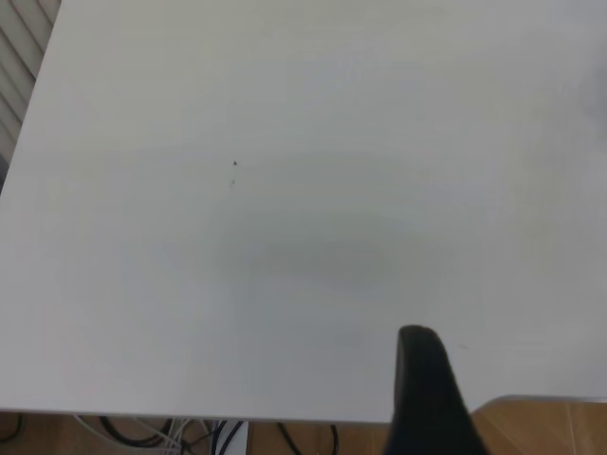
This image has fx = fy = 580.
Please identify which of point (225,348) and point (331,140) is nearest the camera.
point (225,348)
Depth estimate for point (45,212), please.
approx. 54.1 cm
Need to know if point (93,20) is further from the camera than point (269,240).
yep
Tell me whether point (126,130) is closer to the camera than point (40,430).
yep
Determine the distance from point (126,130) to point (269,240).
approx. 19.0 cm
